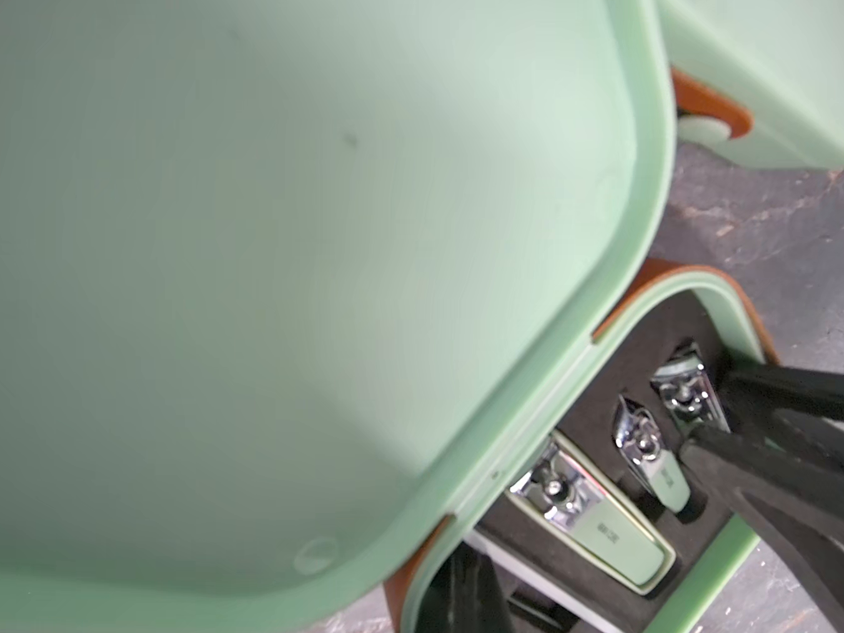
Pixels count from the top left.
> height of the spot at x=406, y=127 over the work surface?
17 millimetres
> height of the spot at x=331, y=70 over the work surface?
15 millimetres
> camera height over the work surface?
79 millimetres
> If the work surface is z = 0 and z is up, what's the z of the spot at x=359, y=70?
16 millimetres
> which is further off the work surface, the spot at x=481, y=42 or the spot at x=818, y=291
the spot at x=481, y=42
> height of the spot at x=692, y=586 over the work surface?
18 millimetres
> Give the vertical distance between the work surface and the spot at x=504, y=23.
21 millimetres
